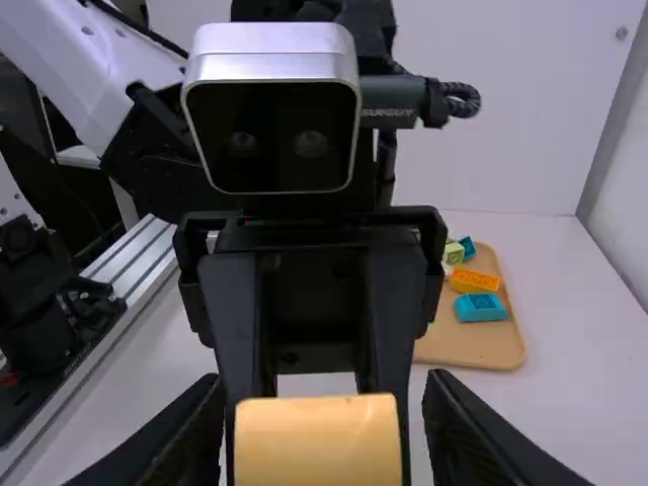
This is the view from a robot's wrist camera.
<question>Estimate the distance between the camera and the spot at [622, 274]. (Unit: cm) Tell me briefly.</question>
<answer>63.3 cm, roughly.</answer>
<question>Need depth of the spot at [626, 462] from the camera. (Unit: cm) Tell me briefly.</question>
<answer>Approximately 36.5 cm.</answer>
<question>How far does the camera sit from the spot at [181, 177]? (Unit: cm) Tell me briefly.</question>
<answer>21.7 cm.</answer>
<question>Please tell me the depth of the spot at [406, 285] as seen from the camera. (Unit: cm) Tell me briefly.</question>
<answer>Close to 12.4 cm.</answer>
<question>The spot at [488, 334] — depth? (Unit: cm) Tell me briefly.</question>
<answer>Around 49.9 cm.</answer>
